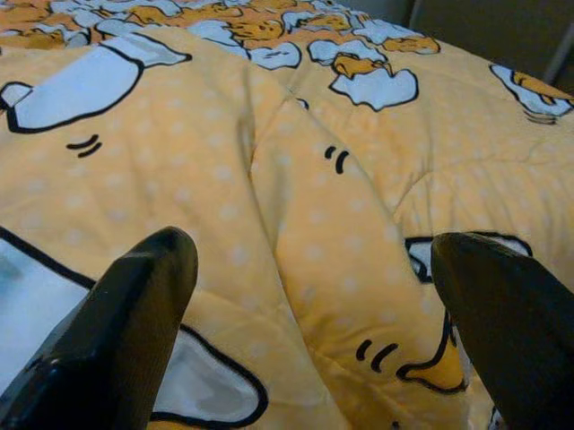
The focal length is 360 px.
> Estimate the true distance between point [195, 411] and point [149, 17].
723 mm.
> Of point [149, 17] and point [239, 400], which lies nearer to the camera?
Point [239, 400].
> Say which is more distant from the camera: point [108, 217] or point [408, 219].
Point [408, 219].
